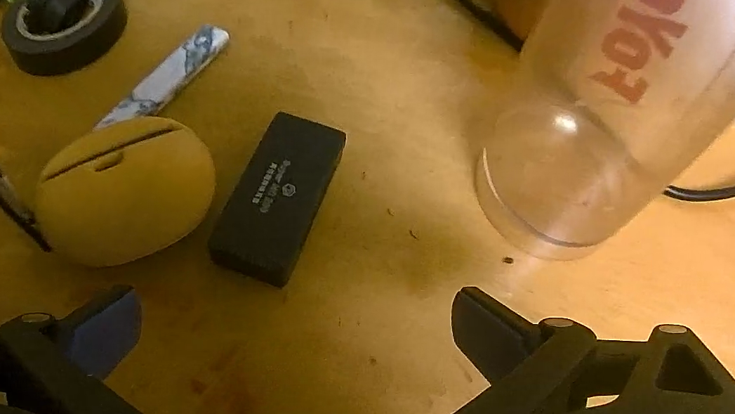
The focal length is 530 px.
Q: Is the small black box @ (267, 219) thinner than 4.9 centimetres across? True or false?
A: true
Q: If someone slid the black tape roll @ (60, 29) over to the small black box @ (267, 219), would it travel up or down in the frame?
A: down
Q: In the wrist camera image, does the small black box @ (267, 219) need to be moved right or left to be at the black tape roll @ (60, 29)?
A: left
